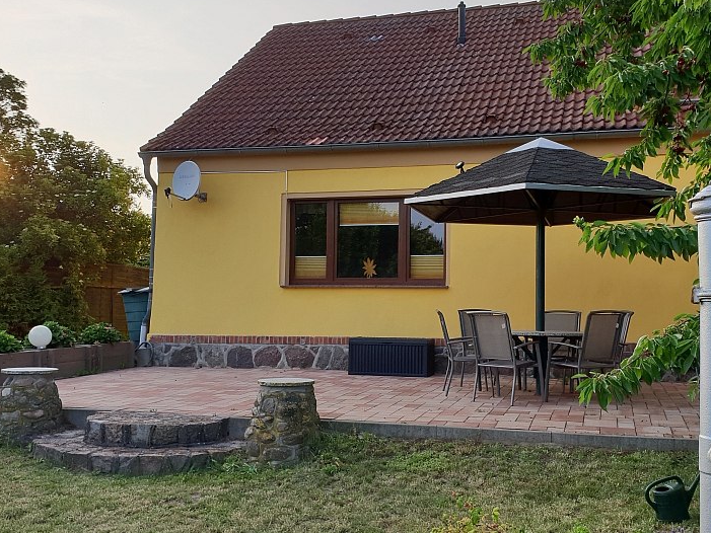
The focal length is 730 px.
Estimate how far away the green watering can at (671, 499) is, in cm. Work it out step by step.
Edges: (644, 490), (696, 490)
Physical span ≈ 27.1 cm
Span in pixels = 696 − 644 = 52 px
Depth = focal length × physical span ÷ span in pixels = 730 × 27.1 ÷ 52 = 380.4 cm
